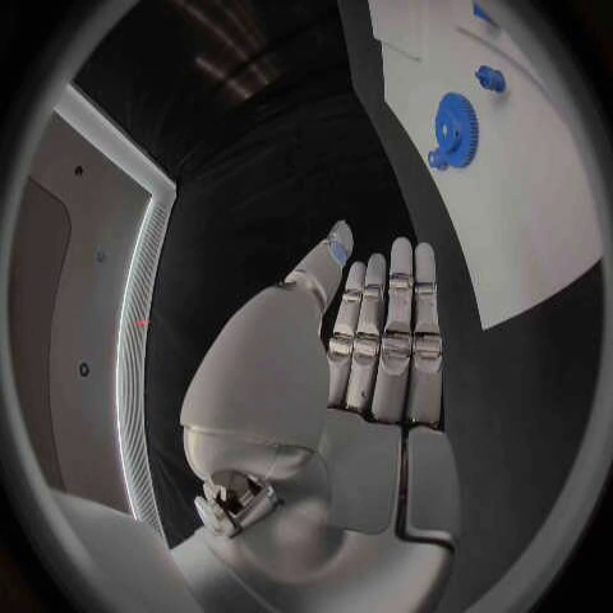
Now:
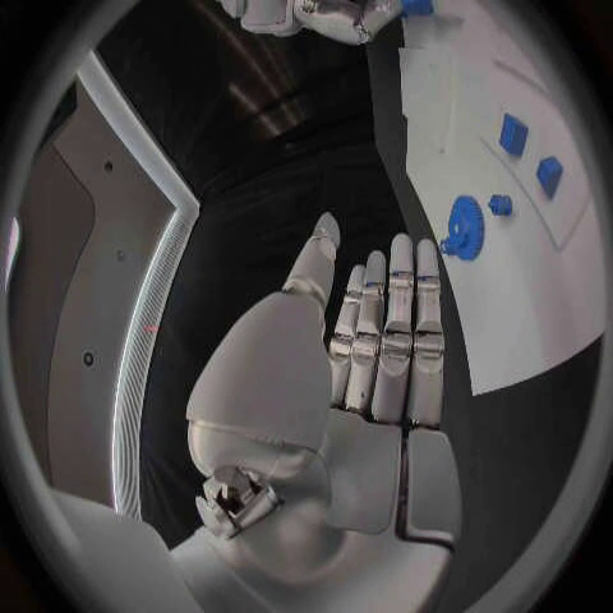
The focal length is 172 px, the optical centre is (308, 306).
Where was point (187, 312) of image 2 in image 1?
[174, 297]
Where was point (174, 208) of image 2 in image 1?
[149, 195]
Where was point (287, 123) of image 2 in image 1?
[259, 83]
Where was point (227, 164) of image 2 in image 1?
[200, 138]
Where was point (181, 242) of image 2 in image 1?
[161, 227]
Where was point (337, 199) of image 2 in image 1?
[317, 153]
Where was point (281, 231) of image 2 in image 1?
[261, 194]
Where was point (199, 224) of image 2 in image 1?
[178, 204]
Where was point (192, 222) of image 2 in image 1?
[169, 205]
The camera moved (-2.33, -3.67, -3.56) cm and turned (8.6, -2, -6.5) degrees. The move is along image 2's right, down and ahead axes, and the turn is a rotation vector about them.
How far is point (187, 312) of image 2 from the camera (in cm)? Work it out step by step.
Match in image 1: (174, 297)
Lens distortion: too large to triangulate
Estimated depth ~ 106.4 cm
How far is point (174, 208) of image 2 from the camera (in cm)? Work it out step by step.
Match in image 1: (149, 195)
Lens distortion: too large to triangulate
Estimated depth ~ 118.8 cm
